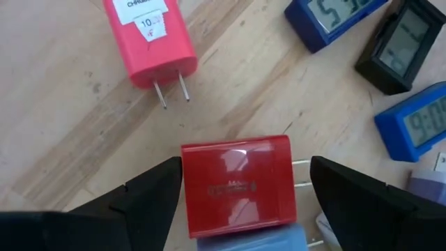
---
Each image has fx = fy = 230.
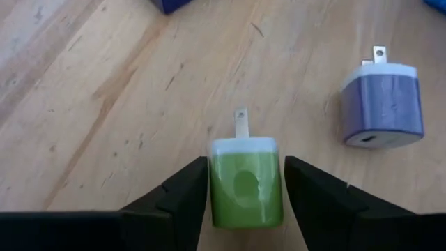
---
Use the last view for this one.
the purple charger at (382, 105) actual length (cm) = 5.3
